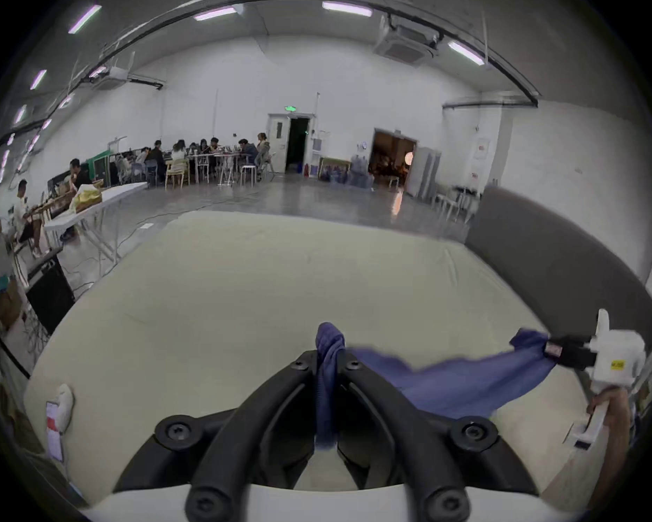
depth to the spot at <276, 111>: 521.3 cm.
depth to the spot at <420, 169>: 586.6 cm.
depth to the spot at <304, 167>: 645.0 cm.
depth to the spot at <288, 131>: 580.4 cm.
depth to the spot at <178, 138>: 492.8 cm.
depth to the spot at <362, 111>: 532.4 cm.
